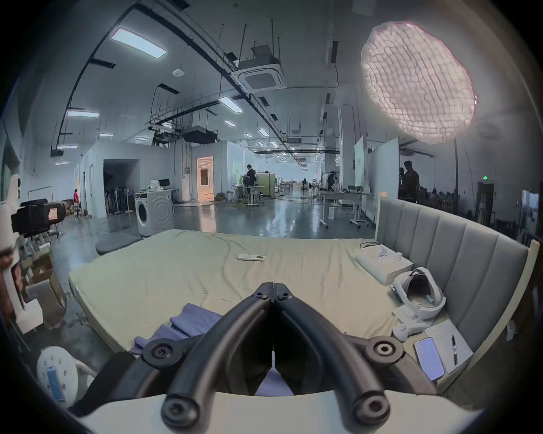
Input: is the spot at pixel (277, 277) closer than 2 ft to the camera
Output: Nope.
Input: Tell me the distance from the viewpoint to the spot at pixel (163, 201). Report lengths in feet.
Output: 8.5
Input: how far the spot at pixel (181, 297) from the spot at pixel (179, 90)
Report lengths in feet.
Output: 23.8
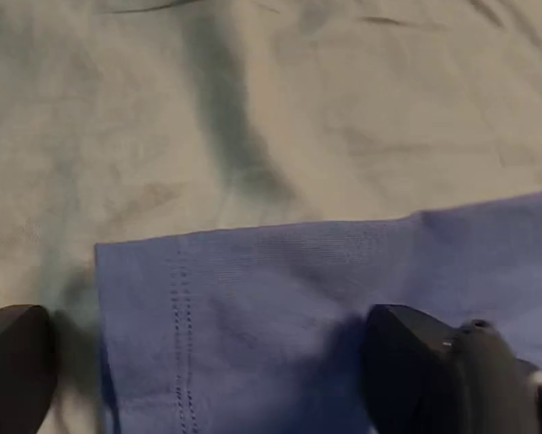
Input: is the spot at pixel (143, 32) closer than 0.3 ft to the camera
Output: Nope.
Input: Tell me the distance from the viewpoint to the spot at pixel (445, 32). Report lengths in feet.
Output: 0.5
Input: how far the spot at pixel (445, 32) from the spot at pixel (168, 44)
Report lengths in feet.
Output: 0.4
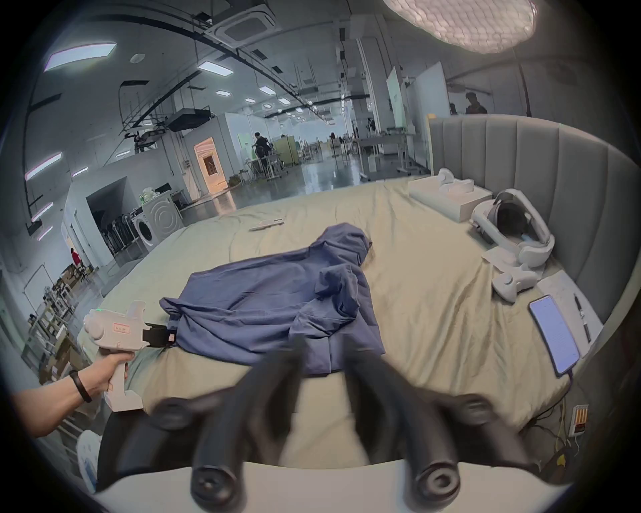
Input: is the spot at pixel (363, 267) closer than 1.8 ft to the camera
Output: Yep.
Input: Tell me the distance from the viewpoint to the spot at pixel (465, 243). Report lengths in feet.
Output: 1.3
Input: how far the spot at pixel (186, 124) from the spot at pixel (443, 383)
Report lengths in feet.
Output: 27.6
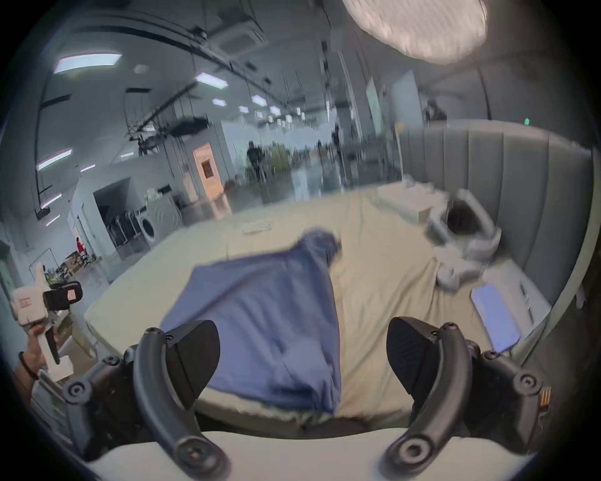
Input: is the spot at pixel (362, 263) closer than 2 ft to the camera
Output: Yep.
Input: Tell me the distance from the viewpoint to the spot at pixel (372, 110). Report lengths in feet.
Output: 11.0
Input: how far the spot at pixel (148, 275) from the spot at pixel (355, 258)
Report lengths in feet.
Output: 3.3
